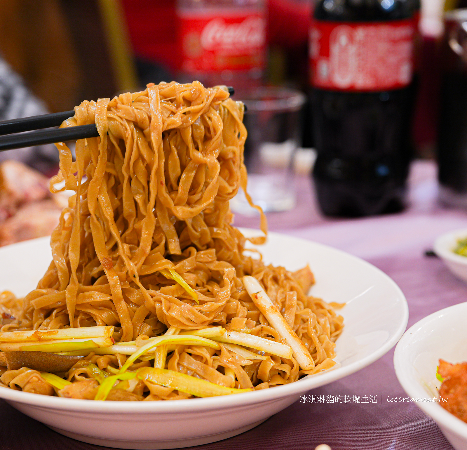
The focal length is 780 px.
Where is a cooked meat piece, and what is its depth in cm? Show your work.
Position in the image: (80, 389)
Edge pixels: (58, 393), (98, 386)
Span in pixels = √((98 - 58)² + (393 - 386)²) = 41 px
True span ≈ 2.1 cm
Depth = focal length · true span / span in pixels = 780 · 2.1 / 41 = 40.0 cm
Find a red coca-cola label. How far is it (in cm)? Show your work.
Position in the image: (361, 55)
Edge pixels: (309, 56), (412, 53)
Span in pixels = √((412 - 309)² + (56 - 53)²) = 103 px
True span ≈ 8.2 cm
Depth = focal length · true span / span in pixels = 780 · 8.2 / 103 = 62.1 cm
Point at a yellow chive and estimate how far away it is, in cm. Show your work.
Position in the image: (180, 281)
Edge pixels: (162, 268), (199, 301)
Span in pixels = √((199 - 162)² + (301 - 268)²) = 50 px
True span ≈ 2.8 cm
Depth = focal length · true span / span in pixels = 780 · 2.8 / 50 = 43.7 cm
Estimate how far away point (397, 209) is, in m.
0.693
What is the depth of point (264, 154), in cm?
69.2
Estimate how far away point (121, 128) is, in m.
0.442
